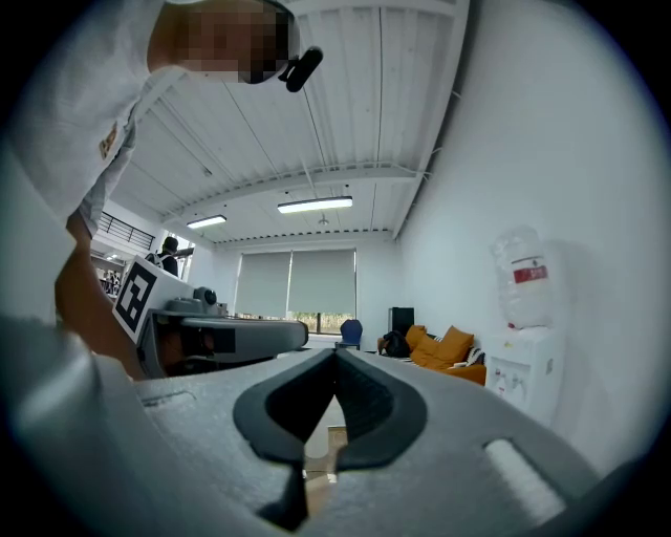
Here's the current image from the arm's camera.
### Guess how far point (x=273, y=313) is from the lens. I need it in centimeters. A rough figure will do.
390

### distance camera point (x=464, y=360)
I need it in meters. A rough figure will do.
0.99

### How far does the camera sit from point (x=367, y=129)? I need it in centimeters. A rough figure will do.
149

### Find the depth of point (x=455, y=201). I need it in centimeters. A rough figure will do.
134

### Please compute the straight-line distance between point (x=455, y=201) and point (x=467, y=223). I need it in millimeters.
315

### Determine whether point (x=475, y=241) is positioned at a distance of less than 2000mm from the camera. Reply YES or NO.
YES

